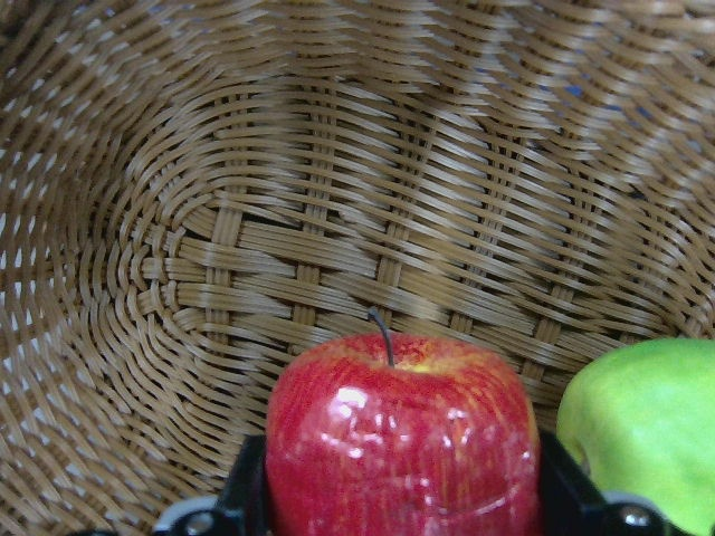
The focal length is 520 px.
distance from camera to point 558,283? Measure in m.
0.202 m.
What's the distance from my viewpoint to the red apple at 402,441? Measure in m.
Estimated at 0.117 m.
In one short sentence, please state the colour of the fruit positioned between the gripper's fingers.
The fruit is red with some yellowish streaks.
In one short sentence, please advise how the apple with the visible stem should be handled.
It should be gripped gently but securely around its sides, so that it is neither bruised nor allowed to slip.
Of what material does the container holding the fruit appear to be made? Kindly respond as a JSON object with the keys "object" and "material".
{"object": "container", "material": "woven wicker"}
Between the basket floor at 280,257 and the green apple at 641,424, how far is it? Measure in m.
Straight line: 0.132 m.
